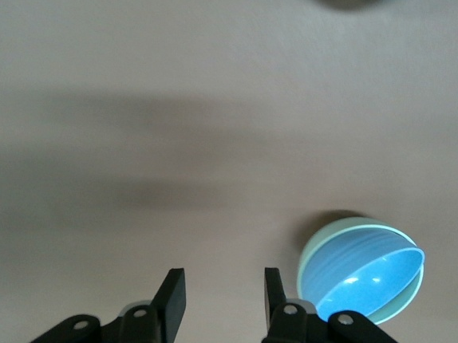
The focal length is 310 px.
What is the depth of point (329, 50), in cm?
30.1
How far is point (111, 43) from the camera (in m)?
0.293
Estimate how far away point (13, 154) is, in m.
0.326
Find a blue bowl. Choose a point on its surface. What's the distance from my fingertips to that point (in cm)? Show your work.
Where the fingertips would meet: pixel (224, 284), depth ≈ 16.4 cm
Blue bowl: pixel (361, 266), depth ≈ 27.1 cm
Ahead = object depth - fingertip depth = 27.1 - 16.4 = 10.7 cm
Right of the fingertips ≈ 11.4 cm
Down from the fingertips ≈ 2.4 cm
Distance = √(ahead² + right² + down²) = √(10.7² + 11.4² + 2.4²) = 15.8 cm
